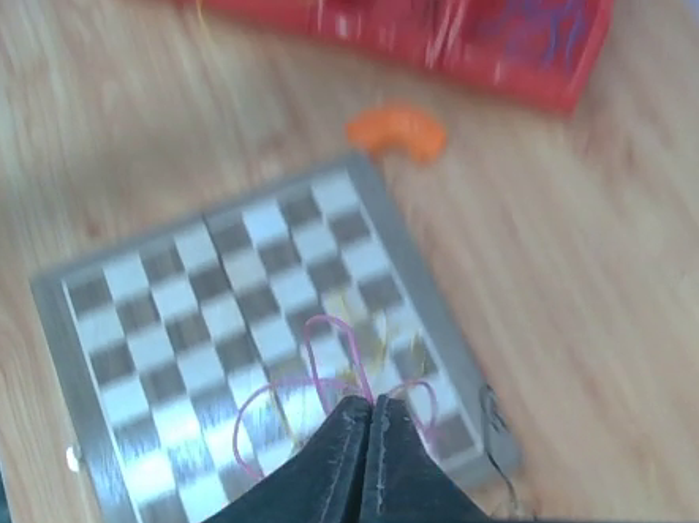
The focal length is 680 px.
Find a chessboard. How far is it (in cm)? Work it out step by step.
Position in the image: (177, 313)
Endpoints: (78, 449), (445, 307)
Size in pixels = sqrt((445 - 78)**2 + (449 - 307)**2) = 394 px
Actual size ~ 29.0 cm
Distance from the camera = focal length * actual size / size in pixels = 680 * 29.0 / 394 = 50.1 cm
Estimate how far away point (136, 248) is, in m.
0.54
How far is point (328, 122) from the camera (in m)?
0.60
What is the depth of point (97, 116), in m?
0.61
